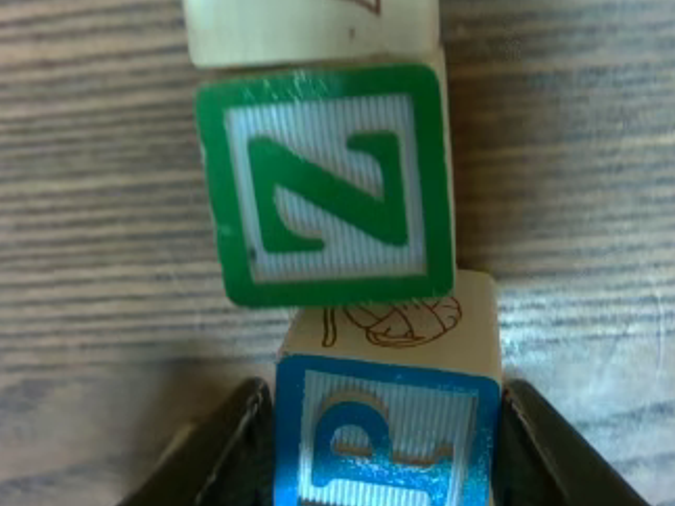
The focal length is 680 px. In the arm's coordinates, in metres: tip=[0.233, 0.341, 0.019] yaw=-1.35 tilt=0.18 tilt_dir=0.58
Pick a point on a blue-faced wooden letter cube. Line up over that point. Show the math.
Blue-faced wooden letter cube: pixel (385, 366)
Where the gripper would land: (381, 417)
Gap right in the image ≈ 0.002 m
Gap up in the image ≈ 0.012 m
Image right, in the arm's axes = (cos(yaw), sin(yaw)) = (cos(-1.35), sin(-1.35)) = (0.219, -0.976)
Image up, in the arm's axes = (-sin(yaw), cos(yaw)) = (0.976, 0.219)
Move = gap right × image right + gap up × image up = 0.002 × (0.219, -0.976) + 0.012 × (0.976, 0.219) = (0.012, 0.001) m
Target = tip + move = (0.233, 0.341) + (0.012, 0.001) = (0.245, 0.342) m
Length of the move = √(0.012² + 0.001²) = 0.012 m
Lined up already (within 0.02 m)? 0.012 < 0.02, so yes
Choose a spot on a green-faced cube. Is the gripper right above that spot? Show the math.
Green-faced cube: pixel (327, 141)
Where the gripper would land: (381, 417)
Gap right in the image ≈ -0.006 m
Gap up in the image ≈ 0.040 m
Image right, in the arm's axes = (cos(yaw), sin(yaw)) = (cos(-1.35), sin(-1.35)) = (0.219, -0.976)
Image up, in the arm's axes = (-sin(yaw), cos(yaw)) = (0.976, 0.219)
Move = gap right × image right + gap up × image up = -0.006 × (0.219, -0.976) + 0.040 × (0.976, 0.219) = (0.038, 0.015) m
Target = tip + move = (0.233, 0.341) + (0.038, 0.015) = (0.271, 0.356) m
Length of the move = √(0.038² + 0.015²) = 0.041 m
Lined up (within 0.02 m)? 0.041 ≥ 0.02, so no
